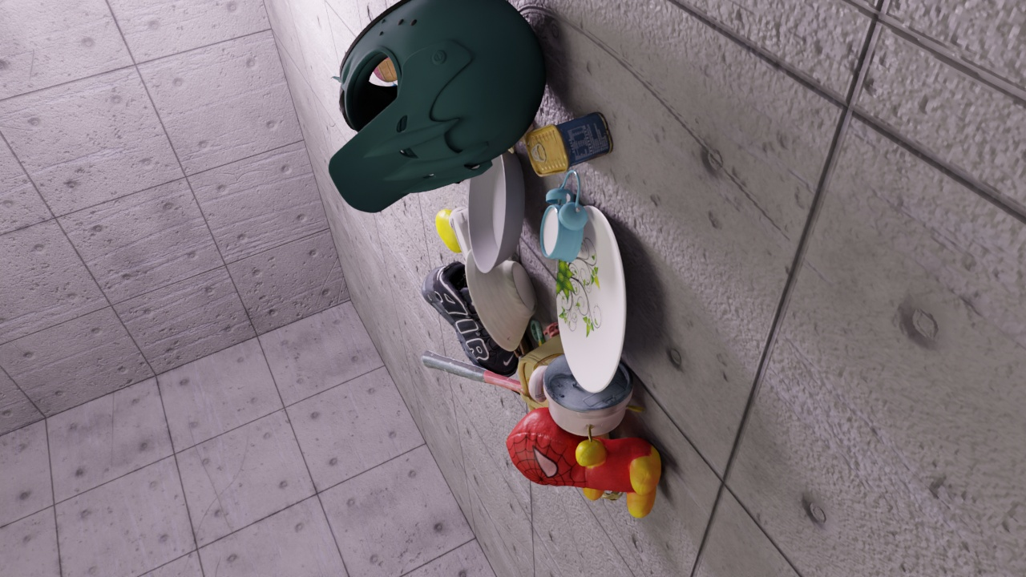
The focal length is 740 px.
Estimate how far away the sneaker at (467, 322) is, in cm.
135.4
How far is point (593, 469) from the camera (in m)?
0.96
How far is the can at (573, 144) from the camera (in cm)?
82.5
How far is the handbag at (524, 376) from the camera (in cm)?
112.8
